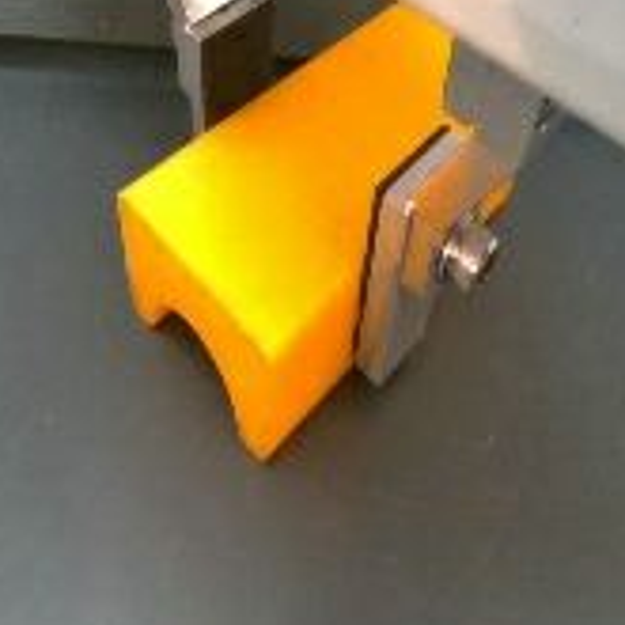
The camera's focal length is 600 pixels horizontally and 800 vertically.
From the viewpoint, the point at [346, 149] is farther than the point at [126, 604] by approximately 0.03 meters.
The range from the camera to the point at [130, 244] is 0.13 meters.
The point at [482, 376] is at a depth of 0.15 meters.
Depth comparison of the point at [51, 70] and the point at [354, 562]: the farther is the point at [51, 70].
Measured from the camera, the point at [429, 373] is 0.15 meters away.
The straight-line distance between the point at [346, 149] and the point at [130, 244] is 0.05 meters.
